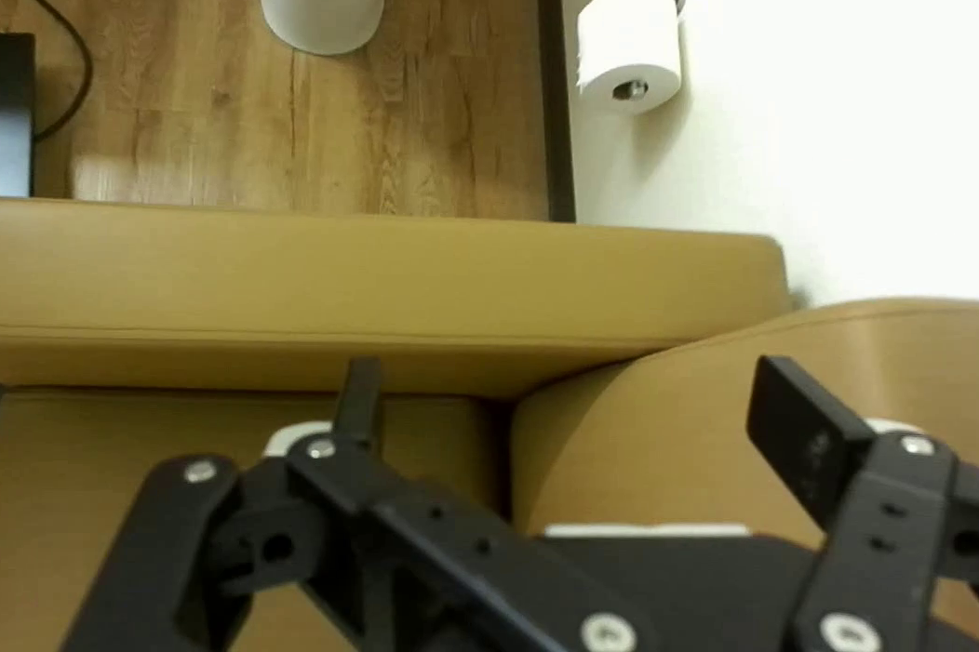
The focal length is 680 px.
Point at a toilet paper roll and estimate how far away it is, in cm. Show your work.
Position in the image: (622, 38)
Edges: (578, 48), (679, 48)
Size in pixels = 679 - 578 = 101 px
Actual size ≈ 11.8 cm
Depth = focal length · actual size / size in pixels = 680 · 11.8 / 101 = 79.4 cm
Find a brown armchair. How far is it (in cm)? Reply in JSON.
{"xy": [310, 280], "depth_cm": 48.7}
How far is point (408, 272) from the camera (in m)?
0.501
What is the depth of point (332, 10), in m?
1.203
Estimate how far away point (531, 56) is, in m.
1.373
